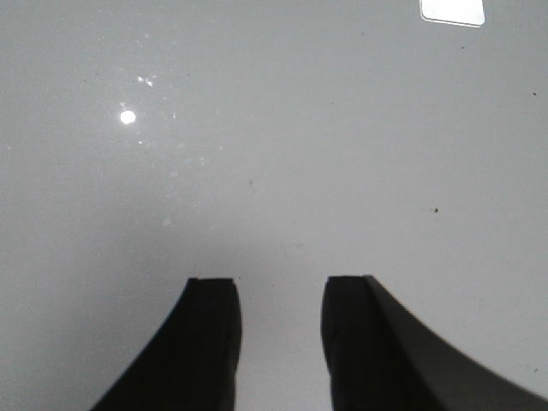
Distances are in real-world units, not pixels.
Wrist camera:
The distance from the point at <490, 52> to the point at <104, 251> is 39 centimeters.
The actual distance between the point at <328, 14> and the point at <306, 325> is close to 29 centimeters.
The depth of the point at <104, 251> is 30 centimeters.
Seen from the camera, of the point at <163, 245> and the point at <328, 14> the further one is the point at <328, 14>.
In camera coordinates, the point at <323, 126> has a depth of 36 centimeters.
